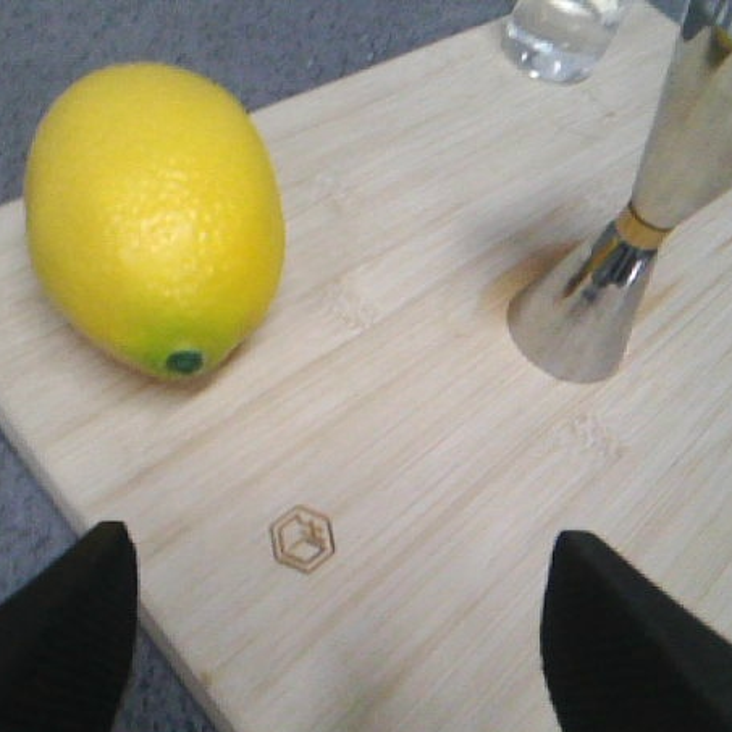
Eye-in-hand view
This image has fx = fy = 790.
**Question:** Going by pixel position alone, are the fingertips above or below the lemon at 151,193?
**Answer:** Below

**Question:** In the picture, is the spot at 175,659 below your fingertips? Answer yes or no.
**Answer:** Yes

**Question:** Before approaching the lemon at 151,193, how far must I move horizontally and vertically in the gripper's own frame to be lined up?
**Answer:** Left: 1.8in, up: 1.6in

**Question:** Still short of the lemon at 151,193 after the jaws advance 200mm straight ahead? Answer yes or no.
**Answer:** No

